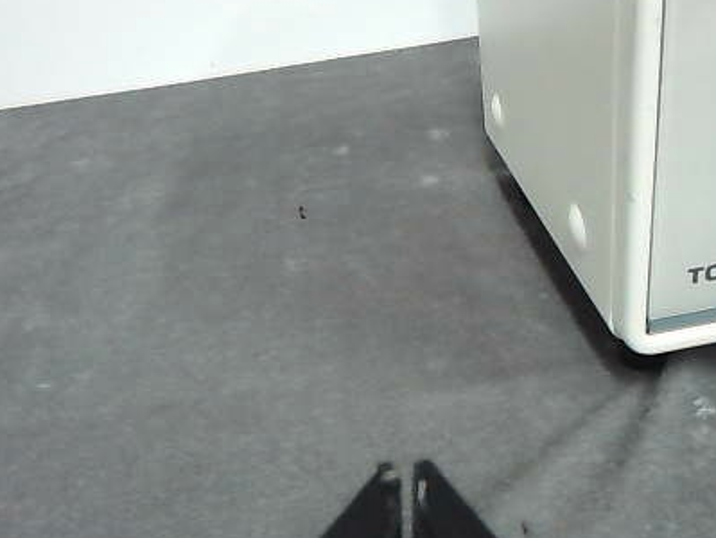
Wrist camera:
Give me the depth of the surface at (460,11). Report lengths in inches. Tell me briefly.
The surface at (460,11) appears at a camera distance of 26.8 in.
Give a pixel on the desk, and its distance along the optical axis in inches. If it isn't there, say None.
(182,347), 14.5 in
